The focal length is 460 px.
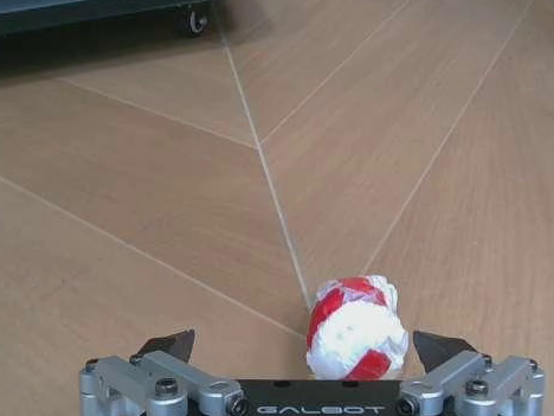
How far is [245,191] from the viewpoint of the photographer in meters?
0.380

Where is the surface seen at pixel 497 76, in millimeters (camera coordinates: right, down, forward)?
(228, -136, 482)

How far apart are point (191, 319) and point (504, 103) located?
1.169 ft

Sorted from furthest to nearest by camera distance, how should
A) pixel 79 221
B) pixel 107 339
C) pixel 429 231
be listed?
pixel 79 221, pixel 429 231, pixel 107 339

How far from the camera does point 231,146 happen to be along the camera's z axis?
0.423 metres

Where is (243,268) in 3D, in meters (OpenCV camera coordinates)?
(-0.024, 0.043, 0.324)

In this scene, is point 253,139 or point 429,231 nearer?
point 429,231

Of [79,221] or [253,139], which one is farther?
[253,139]

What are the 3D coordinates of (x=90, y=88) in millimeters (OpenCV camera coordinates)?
(-202, -129, 511)

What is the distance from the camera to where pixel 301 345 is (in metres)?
0.280

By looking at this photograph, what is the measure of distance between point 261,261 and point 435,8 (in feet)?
1.489

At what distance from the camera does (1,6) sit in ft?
1.522

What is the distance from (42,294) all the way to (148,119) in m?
0.209

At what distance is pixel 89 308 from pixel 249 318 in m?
0.108

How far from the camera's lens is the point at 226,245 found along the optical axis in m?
0.340

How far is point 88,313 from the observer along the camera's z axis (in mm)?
305

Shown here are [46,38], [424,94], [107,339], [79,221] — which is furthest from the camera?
[46,38]

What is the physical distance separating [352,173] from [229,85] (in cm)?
18.6

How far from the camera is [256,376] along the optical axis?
267mm

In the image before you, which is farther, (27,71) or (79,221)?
(27,71)

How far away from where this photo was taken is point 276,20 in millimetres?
602

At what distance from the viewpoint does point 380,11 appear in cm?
60.5

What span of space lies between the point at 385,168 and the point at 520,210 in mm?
108
